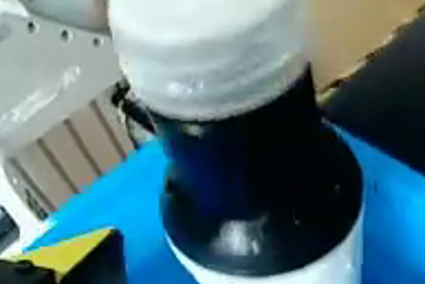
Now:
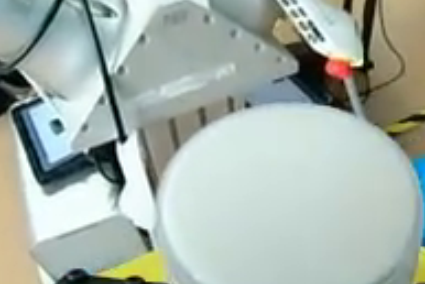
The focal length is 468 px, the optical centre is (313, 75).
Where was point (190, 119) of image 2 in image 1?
[59, 135]
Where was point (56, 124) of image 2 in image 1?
out of view
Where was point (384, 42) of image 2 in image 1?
hidden
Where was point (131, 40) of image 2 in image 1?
out of view
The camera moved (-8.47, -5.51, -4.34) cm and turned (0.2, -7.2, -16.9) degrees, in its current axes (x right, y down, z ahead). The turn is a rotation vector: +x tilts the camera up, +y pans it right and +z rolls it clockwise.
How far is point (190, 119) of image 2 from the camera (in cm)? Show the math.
Match in image 1: (59, 135)
Lens distortion: too large to triangulate
Depth by eye ≈ 54.1 cm
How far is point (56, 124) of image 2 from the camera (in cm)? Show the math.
Match in image 1: out of view, so can't triangulate
Depth by eye ≈ 90.3 cm
